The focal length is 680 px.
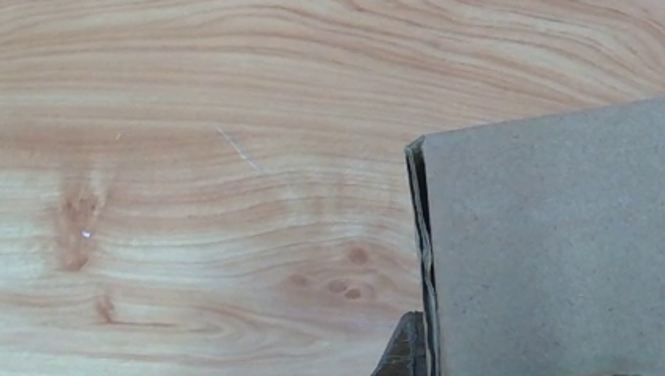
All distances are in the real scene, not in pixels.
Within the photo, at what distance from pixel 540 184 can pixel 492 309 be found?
20 mm

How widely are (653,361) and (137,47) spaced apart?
0.211 meters

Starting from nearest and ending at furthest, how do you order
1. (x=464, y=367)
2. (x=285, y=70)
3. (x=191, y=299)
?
(x=464, y=367) < (x=191, y=299) < (x=285, y=70)

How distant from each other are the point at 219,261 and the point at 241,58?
0.069 m

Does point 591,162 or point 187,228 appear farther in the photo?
point 187,228

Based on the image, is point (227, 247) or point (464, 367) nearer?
point (464, 367)

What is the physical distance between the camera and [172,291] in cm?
21.2

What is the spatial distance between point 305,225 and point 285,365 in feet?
0.137

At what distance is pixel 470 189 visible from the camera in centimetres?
10.0

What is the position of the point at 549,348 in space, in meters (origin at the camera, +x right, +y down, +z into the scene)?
(0.028, 0.021, 0.084)

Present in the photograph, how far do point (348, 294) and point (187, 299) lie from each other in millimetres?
49

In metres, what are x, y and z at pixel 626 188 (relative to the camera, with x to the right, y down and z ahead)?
(0.042, 0.000, 0.092)

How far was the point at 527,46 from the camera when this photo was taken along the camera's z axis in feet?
0.696

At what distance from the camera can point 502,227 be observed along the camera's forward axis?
0.314 feet

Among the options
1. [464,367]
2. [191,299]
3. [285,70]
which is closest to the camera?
[464,367]

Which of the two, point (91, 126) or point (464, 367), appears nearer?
point (464, 367)

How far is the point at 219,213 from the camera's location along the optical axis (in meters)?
0.218

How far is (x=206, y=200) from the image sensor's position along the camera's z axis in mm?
221

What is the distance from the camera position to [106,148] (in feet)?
0.777

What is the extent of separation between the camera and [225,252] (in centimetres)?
21.2

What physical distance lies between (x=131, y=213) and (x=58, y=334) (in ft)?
0.137

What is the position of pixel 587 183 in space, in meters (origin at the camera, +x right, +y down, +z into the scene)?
(0.037, -0.001, 0.095)

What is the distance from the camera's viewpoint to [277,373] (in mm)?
194
